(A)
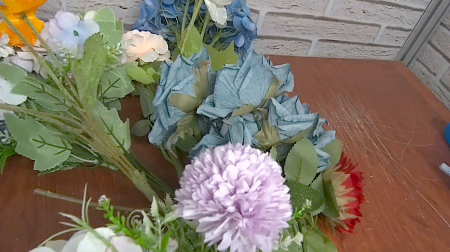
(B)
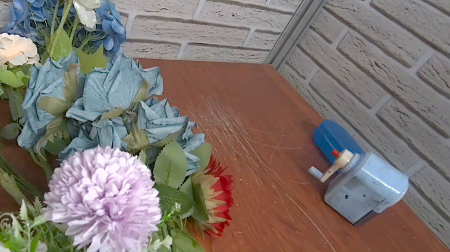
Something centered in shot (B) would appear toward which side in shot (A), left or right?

right

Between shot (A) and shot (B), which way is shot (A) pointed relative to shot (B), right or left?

left

